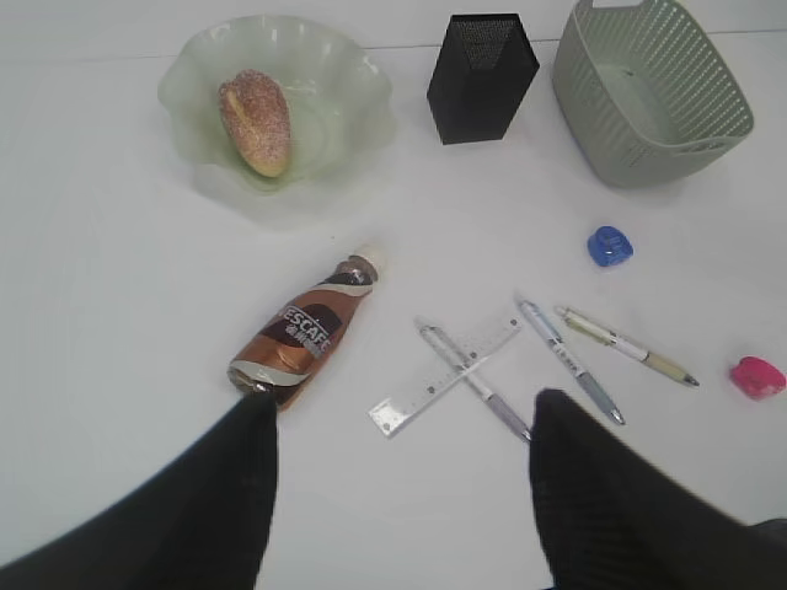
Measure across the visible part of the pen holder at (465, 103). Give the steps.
Real size: about 9.5 cm
Edge pixels: (435, 65), (524, 92)
Apparent size = sqrt((524 - 435)^2 + (92 - 65)^2) = 93 px
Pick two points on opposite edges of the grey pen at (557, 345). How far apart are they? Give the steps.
Real size: about 14.6 cm
Edge pixels: (518, 295), (620, 424)
Apparent size = sqrt((620 - 518)^2 + (424 - 295)^2) = 164 px
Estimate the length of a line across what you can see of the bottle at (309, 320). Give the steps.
Real size: about 5.1 cm
Edge pixels: (288, 303), (337, 344)
Apparent size = sqrt((337 - 288)^2 + (344 - 303)^2) = 64 px
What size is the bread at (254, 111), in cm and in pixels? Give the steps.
Real size: about 9.7 cm
Edge pixels: (237, 76), (284, 170)
Apparent size = sqrt((284 - 237)^2 + (170 - 76)^2) = 105 px
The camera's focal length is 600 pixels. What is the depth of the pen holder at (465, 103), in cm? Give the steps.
Depth = focal length * real size / apparent size = 600 * 9.5 / 93 = 61.3 cm
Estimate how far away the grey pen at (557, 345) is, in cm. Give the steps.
Depth = focal length * real size / apparent size = 600 * 14.6 / 164 = 53.4 cm
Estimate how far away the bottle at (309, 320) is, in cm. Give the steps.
Depth = focal length * real size / apparent size = 600 * 5.1 / 64 = 47.8 cm
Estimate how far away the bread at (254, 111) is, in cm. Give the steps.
Depth = focal length * real size / apparent size = 600 * 9.7 / 105 = 55.4 cm
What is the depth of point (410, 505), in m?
0.485
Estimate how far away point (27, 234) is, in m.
0.528
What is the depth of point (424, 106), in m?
0.669
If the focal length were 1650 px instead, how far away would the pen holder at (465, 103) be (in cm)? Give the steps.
Depth = focal length * real size / apparent size = 1650 * 9.5 / 93 = 168.5 cm
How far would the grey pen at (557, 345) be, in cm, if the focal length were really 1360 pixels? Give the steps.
Depth = focal length * real size / apparent size = 1360 * 14.6 / 164 = 121.1 cm
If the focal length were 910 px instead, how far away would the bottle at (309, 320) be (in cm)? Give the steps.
Depth = focal length * real size / apparent size = 910 * 5.1 / 64 = 72.5 cm
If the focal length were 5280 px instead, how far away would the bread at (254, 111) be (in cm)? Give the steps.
Depth = focal length * real size / apparent size = 5280 * 9.7 / 105 = 487.8 cm
